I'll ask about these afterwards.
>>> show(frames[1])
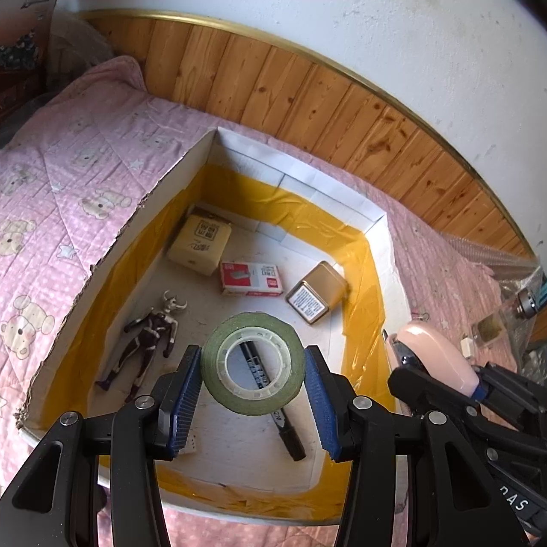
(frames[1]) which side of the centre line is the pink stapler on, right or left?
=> right
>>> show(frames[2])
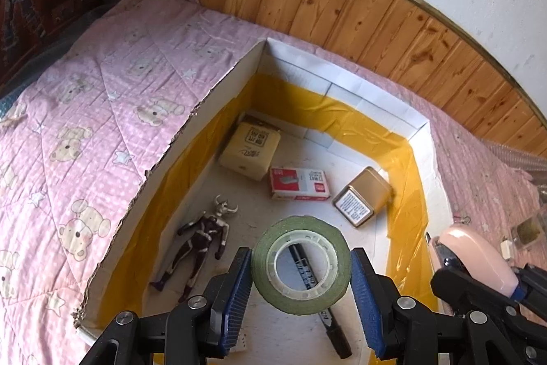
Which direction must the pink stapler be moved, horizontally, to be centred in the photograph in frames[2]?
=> left
